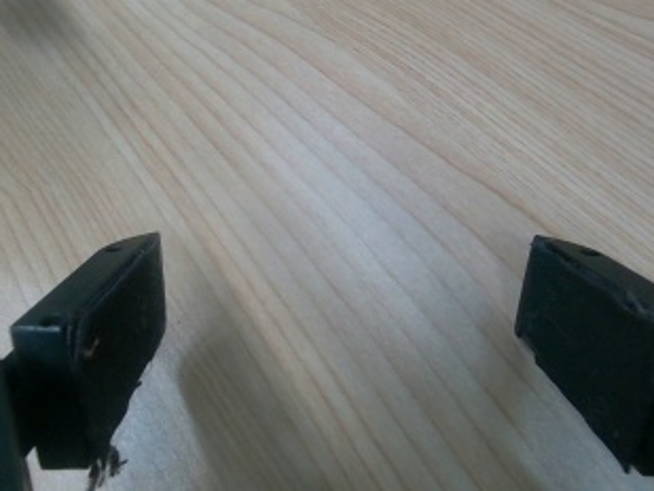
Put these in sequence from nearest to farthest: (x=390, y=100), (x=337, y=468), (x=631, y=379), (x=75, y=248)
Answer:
(x=631, y=379), (x=337, y=468), (x=75, y=248), (x=390, y=100)

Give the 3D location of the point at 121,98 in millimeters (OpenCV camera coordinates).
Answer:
(-67, -48, 144)

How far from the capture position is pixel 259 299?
113 millimetres

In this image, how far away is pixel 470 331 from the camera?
0.359 ft

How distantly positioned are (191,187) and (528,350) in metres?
0.096

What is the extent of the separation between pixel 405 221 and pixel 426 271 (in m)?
0.015

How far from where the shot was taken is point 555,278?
8.3 centimetres

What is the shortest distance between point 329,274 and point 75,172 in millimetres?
82

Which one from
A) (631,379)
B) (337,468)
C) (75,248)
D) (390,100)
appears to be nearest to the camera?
(631,379)

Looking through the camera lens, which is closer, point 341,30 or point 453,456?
point 453,456

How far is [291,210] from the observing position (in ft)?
0.409

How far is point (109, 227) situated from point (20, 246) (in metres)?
0.025

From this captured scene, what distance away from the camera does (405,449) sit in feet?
0.322

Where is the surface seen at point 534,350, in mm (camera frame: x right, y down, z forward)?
(42, 21, 97)

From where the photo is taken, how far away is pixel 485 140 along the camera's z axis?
0.442 feet

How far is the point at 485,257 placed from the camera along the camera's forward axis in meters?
0.118

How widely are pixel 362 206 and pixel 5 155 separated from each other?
0.363ft

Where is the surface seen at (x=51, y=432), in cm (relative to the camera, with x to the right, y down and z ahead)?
(-3.8, 2.6, 6.1)

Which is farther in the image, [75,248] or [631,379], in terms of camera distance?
[75,248]

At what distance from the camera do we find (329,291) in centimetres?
11.4

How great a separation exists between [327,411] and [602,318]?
57mm

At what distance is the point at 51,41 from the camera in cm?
15.7

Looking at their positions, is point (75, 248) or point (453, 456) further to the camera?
point (75, 248)
